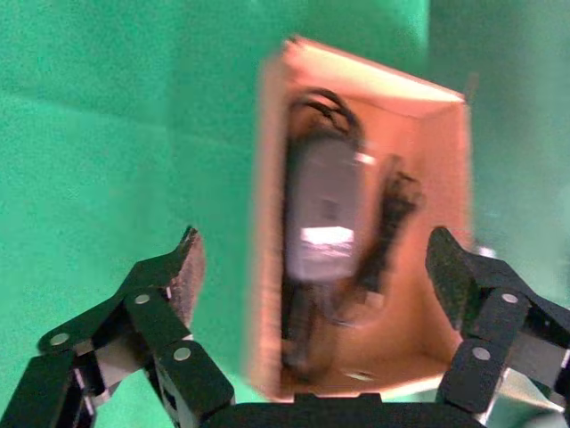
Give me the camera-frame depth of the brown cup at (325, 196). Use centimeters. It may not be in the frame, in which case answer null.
null

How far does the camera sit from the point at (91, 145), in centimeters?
~25.0 centimeters

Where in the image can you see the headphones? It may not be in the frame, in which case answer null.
null

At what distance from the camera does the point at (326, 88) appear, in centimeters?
~33.7 centimeters

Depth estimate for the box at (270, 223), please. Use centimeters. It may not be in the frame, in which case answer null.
~26.6 centimeters

